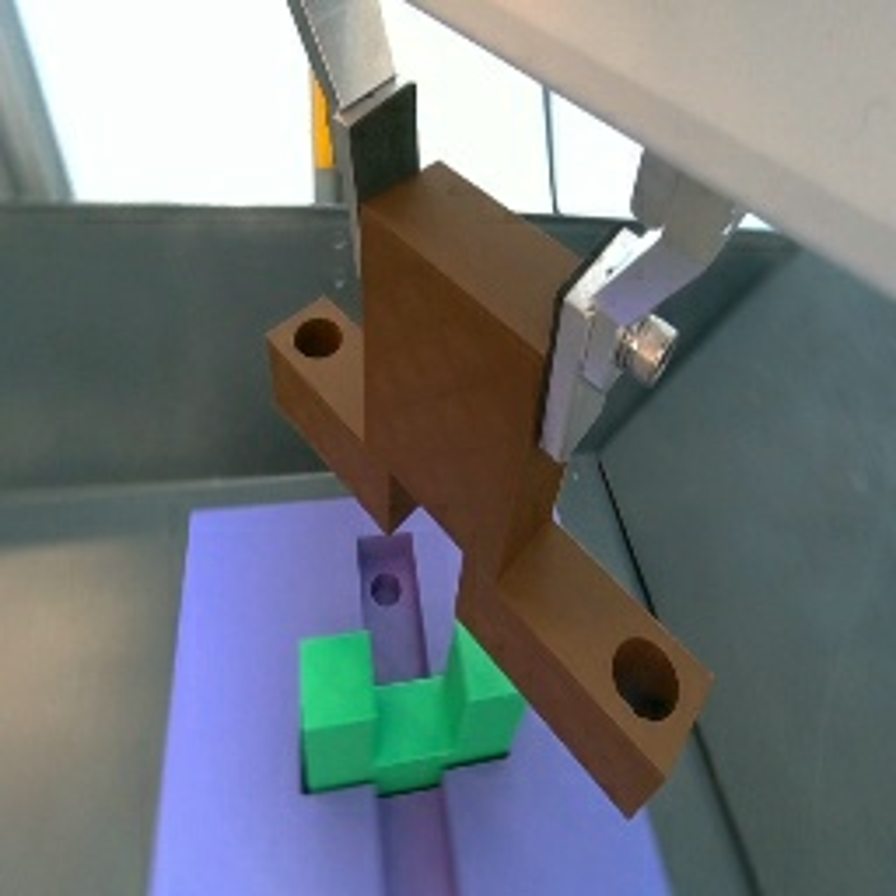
Q: Tell me the distance between the purple board at (236, 817) and the green block at (337, 708). Reply in plain English.
A: In the real scene, the purple board at (236, 817) and the green block at (337, 708) are separated by 0.073 metres, point to point.
Q: open gripper how much for the green block at (337, 708)? Reply in plain English.
A: The green block at (337, 708) measures 0.030 metres across.
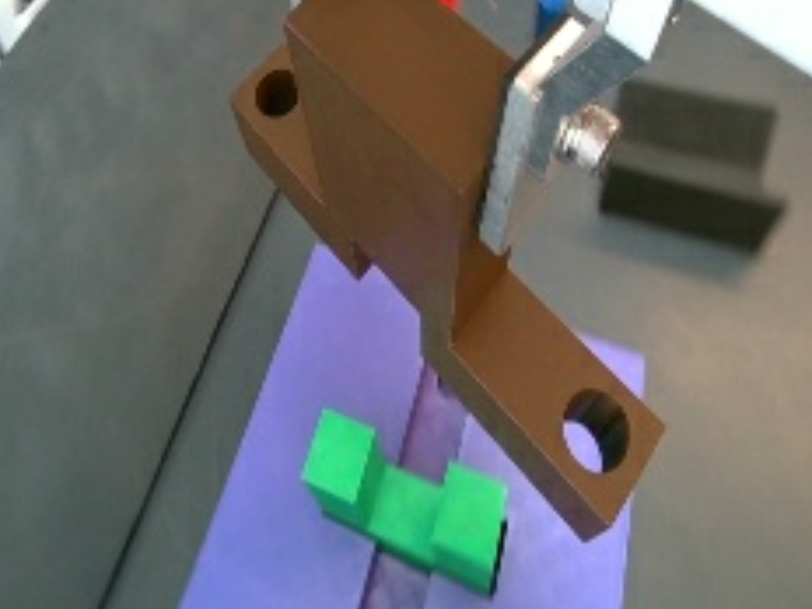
Q: Tell me the distance between the green block at (470, 519) and the purple board at (278, 586). Reply in plain English.
A: In the real scene, the green block at (470, 519) and the purple board at (278, 586) are separated by 0.122 metres, point to point.
